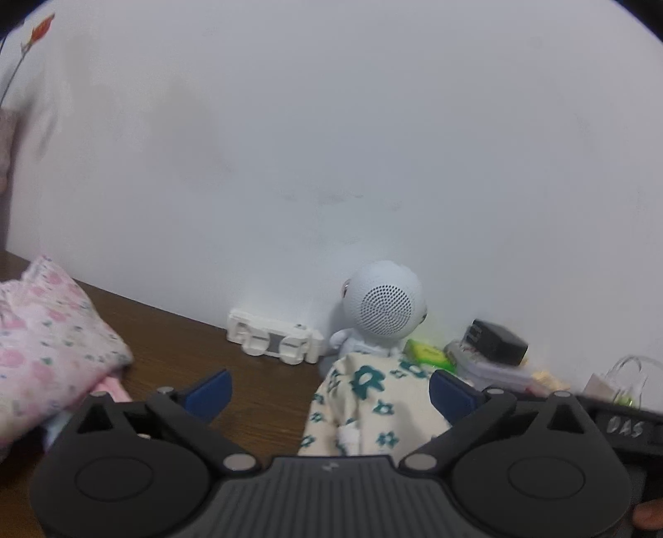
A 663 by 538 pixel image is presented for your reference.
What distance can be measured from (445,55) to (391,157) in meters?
0.16

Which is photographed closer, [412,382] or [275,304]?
[412,382]

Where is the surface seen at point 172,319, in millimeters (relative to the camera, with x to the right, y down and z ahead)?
(-180, 22, 318)

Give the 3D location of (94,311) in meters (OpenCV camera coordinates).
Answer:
(-0.206, 0.010, 0.212)

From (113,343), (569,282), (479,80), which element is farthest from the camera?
(569,282)

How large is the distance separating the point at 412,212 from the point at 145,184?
0.31 meters

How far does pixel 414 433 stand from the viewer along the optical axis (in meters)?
0.17

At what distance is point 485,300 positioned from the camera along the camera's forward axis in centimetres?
35.0

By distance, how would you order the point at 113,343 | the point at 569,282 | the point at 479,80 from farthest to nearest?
the point at 569,282 > the point at 479,80 > the point at 113,343

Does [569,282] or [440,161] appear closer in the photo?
[440,161]

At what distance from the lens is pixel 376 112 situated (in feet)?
0.94

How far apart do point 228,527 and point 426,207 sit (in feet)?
1.10

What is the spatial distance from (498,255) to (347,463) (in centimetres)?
35.3

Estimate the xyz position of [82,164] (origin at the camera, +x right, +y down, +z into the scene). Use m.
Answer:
(-0.335, -0.184, 0.284)

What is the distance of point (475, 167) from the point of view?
0.30 meters

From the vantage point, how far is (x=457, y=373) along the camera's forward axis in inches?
12.35

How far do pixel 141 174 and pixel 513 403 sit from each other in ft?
1.32

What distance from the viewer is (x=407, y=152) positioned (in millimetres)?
301

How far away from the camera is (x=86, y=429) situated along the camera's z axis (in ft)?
0.20

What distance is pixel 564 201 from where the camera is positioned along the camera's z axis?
313mm

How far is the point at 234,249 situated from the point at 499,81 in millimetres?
390

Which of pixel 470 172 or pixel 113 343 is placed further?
pixel 470 172

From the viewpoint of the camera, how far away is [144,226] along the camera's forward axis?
1.030ft
